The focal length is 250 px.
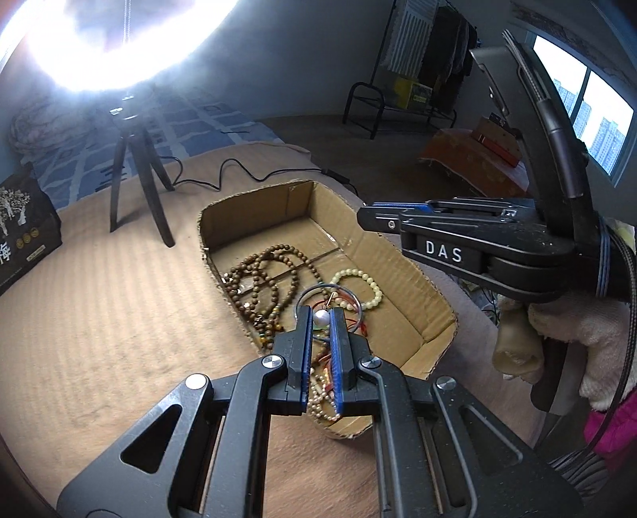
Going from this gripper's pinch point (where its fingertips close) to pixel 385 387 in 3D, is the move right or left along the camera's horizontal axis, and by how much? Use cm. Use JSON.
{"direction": "right", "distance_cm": 2.1}

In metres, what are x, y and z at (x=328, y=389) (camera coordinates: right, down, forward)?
(0.008, 0.118, 0.186)

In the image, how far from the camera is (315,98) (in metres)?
1.710

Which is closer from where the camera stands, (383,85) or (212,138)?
(212,138)

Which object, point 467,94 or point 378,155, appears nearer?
point 378,155

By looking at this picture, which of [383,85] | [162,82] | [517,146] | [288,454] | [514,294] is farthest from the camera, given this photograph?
[383,85]

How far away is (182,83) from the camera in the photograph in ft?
3.489

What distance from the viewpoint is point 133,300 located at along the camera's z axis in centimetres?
21.9

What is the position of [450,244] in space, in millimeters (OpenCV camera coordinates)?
(50, -2, 84)

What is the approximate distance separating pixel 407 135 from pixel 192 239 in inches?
85.31

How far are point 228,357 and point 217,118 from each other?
73.6 cm

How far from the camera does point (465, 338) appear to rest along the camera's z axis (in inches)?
10.60

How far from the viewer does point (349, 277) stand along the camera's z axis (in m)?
0.298

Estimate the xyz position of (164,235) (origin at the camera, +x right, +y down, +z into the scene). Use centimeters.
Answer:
(-20.6, -2.1, 28.0)

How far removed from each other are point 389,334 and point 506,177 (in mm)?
1384

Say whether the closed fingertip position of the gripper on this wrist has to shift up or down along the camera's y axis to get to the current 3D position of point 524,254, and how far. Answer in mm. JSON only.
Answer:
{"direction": "up", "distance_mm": 34}

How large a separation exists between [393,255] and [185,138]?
58.6cm

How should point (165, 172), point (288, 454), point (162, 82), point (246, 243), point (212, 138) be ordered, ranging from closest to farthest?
point (288, 454), point (246, 243), point (165, 172), point (212, 138), point (162, 82)

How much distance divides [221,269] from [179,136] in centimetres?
50.7

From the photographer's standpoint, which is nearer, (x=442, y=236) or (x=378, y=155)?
(x=442, y=236)

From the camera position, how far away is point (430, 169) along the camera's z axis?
148.5cm

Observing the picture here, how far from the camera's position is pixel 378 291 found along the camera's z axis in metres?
0.281

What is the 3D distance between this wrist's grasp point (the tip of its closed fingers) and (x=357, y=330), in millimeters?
130

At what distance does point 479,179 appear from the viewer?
120.1 cm

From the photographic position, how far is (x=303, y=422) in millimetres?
180

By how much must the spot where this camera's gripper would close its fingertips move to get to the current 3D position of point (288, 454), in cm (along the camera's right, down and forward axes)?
(-2.6, 14.0, 2.6)

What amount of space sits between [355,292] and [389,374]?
0.214 meters
